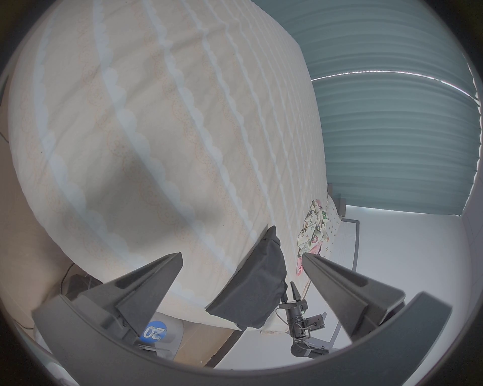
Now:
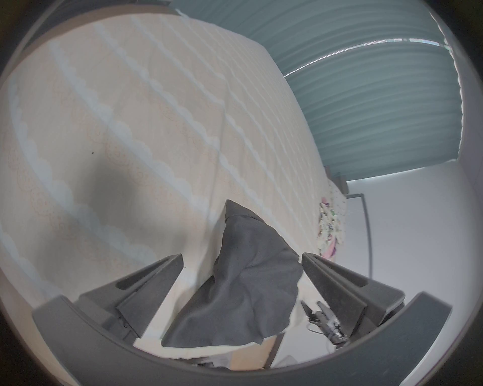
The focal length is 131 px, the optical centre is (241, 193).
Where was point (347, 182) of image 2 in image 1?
[346, 206]
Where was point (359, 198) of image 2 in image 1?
[354, 224]
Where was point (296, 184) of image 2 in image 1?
[288, 145]
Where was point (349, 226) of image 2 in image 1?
[337, 248]
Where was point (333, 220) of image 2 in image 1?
[323, 222]
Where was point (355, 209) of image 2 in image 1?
[347, 233]
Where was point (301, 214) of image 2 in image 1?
[285, 178]
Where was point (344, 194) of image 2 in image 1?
[340, 216]
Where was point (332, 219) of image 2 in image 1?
[322, 221]
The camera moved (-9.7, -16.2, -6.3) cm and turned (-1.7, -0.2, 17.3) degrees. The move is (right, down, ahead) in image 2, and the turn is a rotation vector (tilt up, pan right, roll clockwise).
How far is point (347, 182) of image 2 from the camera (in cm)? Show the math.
Match in image 1: (346, 206)
Lens distortion: too large to triangulate
Depth by eye ≈ 167.1 cm
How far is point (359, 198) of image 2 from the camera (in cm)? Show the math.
Match in image 1: (354, 224)
Lens distortion: too large to triangulate
Depth by eye ≈ 138.4 cm
